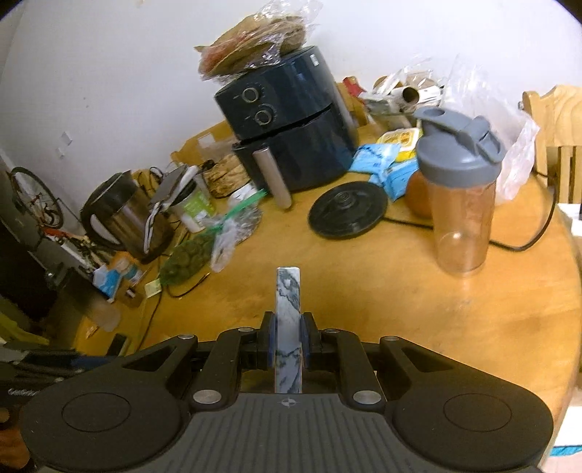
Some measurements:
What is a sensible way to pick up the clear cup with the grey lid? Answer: Grip it around the body and keep it upright, in case the lid is loose.
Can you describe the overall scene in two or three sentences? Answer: A light wooden table holds kitchen items and packets, seen from above a black gripper. A dark stacked appliance or container stands near the back, with a bag resting on top of it. A pale wall rises behind the table.
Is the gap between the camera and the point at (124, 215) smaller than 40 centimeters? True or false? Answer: False.
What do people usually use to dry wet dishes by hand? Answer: A dish towel
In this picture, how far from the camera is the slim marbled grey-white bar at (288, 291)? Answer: ~13.6 centimeters.
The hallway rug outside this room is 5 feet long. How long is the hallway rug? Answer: The hallway rug is 5 feet long.
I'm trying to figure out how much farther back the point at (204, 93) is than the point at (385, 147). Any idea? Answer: ~36.0 centimeters.
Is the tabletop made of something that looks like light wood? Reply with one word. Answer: Yes
